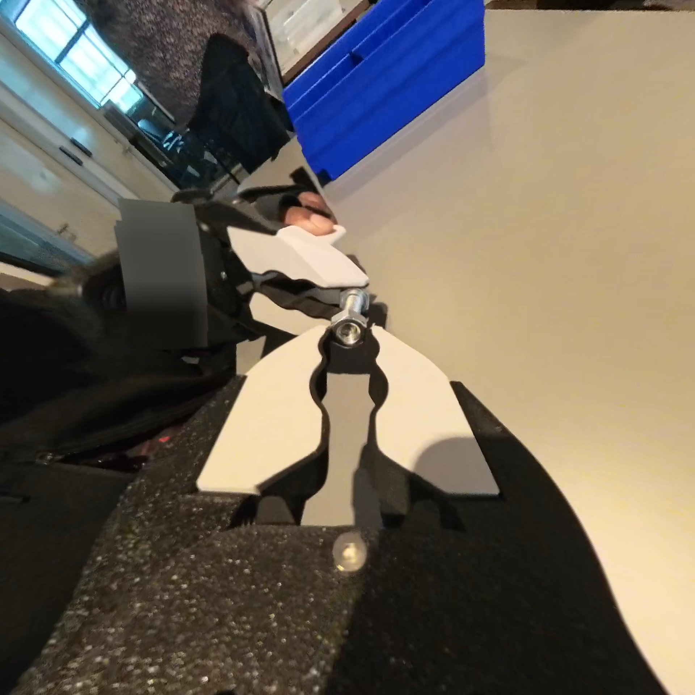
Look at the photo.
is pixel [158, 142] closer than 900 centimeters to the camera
yes
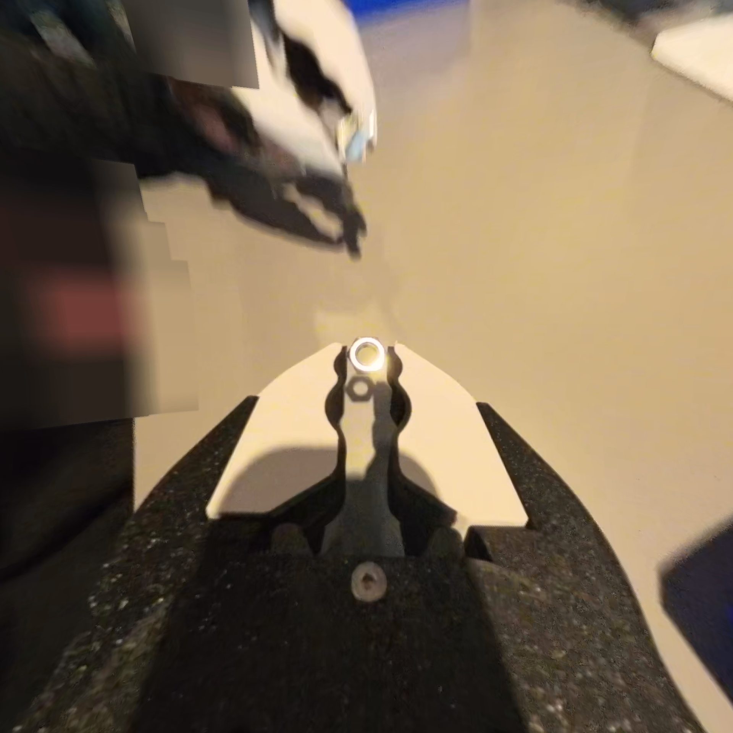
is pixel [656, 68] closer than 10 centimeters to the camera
no
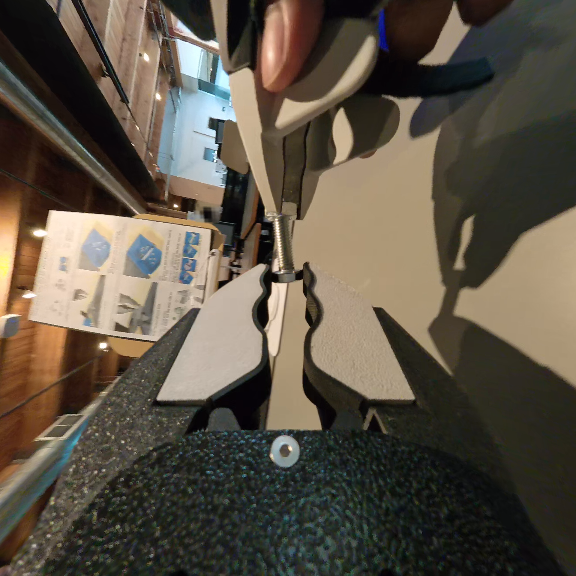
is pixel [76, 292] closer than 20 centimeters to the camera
no
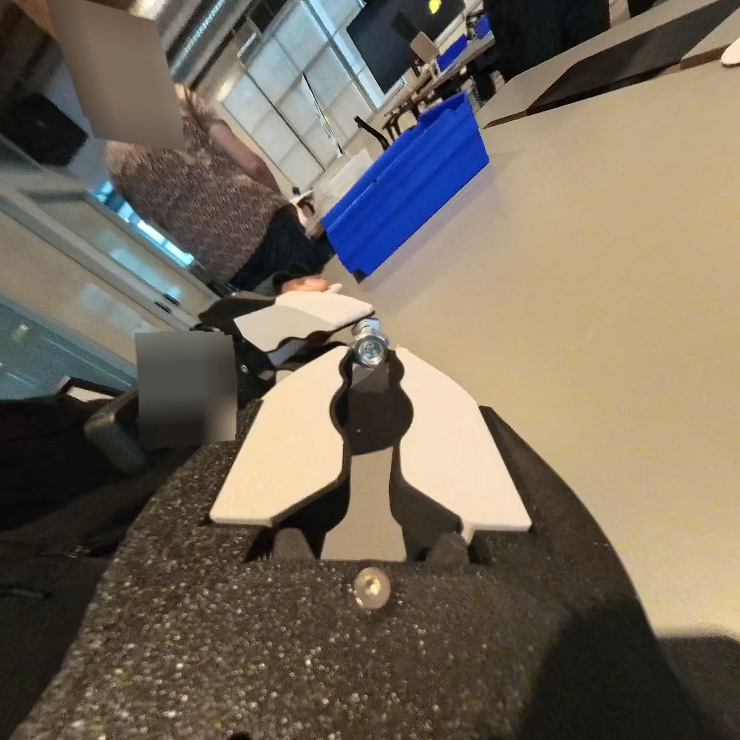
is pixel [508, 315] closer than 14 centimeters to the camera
no
